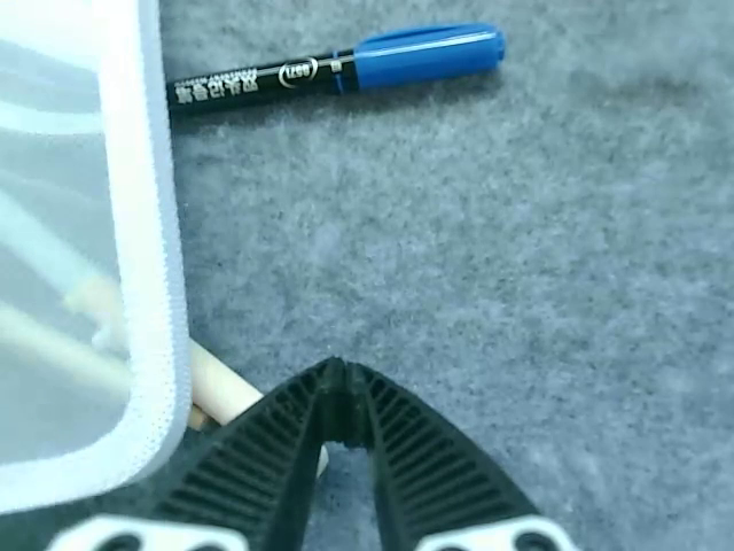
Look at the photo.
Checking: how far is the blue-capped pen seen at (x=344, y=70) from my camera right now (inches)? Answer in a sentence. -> Measured from the camera, the blue-capped pen seen at (x=344, y=70) is 5.6 inches away.
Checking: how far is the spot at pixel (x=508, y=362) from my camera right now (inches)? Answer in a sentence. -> Measured from the camera, the spot at pixel (x=508, y=362) is 5.3 inches away.
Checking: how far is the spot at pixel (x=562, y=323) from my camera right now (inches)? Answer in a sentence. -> Measured from the camera, the spot at pixel (x=562, y=323) is 5.3 inches away.
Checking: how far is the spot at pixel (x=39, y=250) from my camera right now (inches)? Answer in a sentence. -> Measured from the camera, the spot at pixel (x=39, y=250) is 5.7 inches away.
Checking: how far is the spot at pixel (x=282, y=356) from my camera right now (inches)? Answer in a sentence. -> Measured from the camera, the spot at pixel (x=282, y=356) is 5.5 inches away.
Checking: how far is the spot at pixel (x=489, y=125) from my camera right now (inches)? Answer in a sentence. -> Measured from the camera, the spot at pixel (x=489, y=125) is 5.7 inches away.
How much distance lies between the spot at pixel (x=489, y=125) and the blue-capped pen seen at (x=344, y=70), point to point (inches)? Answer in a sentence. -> The actual distance between the spot at pixel (x=489, y=125) and the blue-capped pen seen at (x=344, y=70) is close to 1.7 inches.
